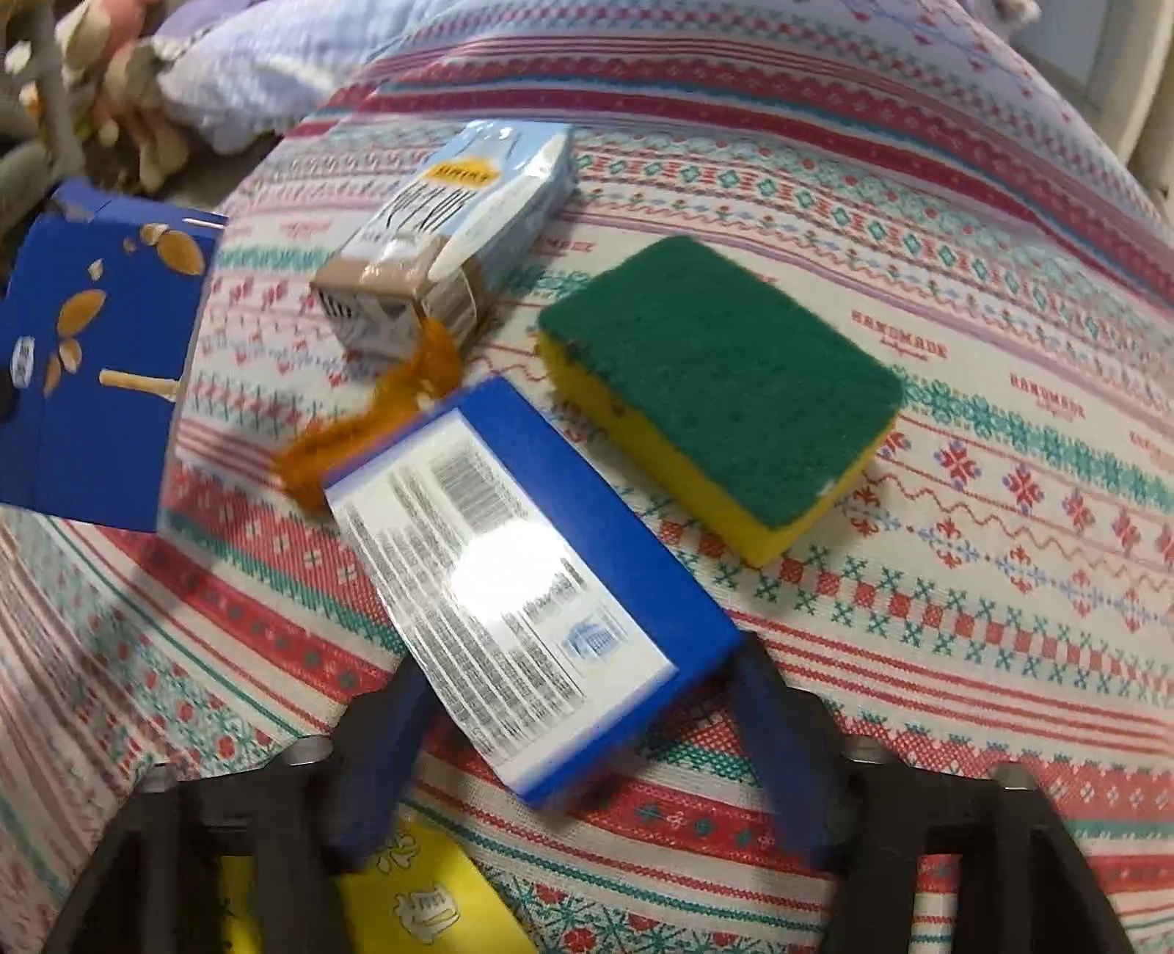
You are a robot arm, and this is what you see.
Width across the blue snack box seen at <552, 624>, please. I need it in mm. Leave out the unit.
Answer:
53
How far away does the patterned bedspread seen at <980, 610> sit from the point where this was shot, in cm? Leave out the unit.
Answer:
11.4
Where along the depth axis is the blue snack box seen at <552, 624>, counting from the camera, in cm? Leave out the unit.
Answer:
9.3
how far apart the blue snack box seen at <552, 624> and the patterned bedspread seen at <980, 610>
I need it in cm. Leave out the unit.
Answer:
13.1
